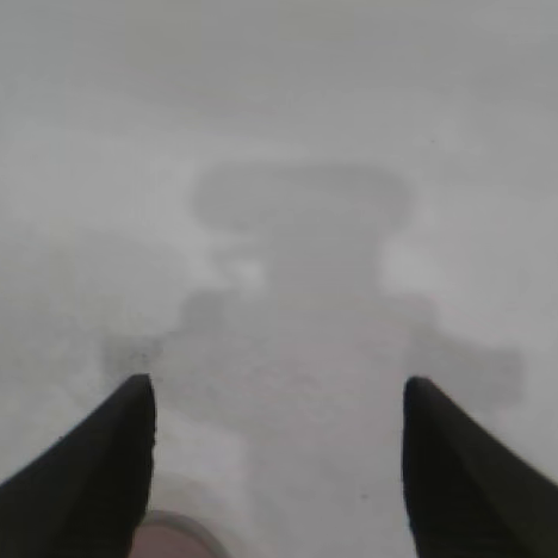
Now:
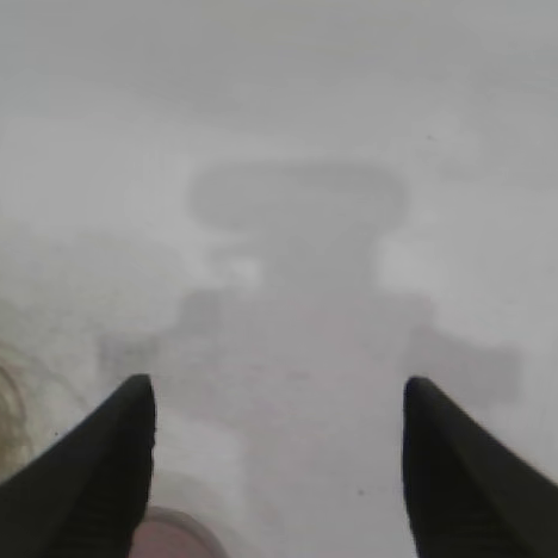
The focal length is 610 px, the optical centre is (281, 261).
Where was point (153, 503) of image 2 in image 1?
[154, 506]
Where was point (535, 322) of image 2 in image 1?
[538, 324]
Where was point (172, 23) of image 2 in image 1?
[174, 26]
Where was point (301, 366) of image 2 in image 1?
[303, 368]
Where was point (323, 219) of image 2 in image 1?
[325, 222]
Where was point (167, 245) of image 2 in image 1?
[169, 247]
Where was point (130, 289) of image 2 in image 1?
[132, 291]
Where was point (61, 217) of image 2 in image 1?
[63, 219]
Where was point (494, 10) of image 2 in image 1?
[495, 13]
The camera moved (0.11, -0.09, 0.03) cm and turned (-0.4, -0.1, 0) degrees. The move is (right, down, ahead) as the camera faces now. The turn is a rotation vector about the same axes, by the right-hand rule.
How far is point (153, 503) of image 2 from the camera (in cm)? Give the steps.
Same point in image 1: (154, 506)
Lens distortion: small
Without the rotation = (154, 506) rotated by (0.4, 0.1, 0) degrees = (155, 501)
Shift in x = 155 - 153 = 2 px, too small to triangulate
Depth ≈ 24.2 cm
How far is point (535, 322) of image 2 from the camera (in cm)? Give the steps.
Same point in image 1: (538, 324)
Lens distortion: small
Without the rotation = (538, 324) rotated by (0.4, 0.1, 0) degrees = (539, 320)
Shift in x = 539 - 535 = 4 px, too small to triangulate
Depth ≈ 23.6 cm
